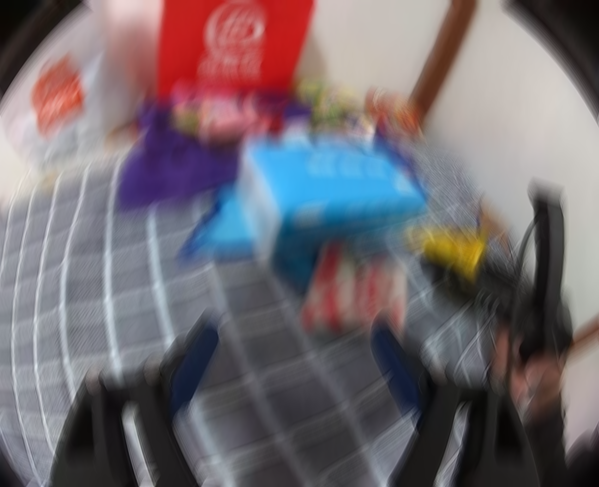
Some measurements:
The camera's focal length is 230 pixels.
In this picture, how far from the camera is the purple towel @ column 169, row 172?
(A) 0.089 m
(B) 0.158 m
B
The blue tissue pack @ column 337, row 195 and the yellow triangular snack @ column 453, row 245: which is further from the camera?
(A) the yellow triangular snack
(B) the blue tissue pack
A
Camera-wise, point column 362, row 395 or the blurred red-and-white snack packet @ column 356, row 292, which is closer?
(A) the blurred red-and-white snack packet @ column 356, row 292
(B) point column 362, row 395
B
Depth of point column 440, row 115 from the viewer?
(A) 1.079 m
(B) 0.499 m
B
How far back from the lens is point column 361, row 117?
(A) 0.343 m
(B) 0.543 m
A
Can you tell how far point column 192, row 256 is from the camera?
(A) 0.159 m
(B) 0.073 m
A
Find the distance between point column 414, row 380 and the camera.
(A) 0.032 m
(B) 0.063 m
B
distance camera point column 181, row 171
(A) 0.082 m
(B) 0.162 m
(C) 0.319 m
B
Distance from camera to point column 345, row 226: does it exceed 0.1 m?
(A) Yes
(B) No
A
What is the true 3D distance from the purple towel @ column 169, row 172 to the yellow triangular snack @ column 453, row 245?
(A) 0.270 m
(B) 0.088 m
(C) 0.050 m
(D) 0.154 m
A
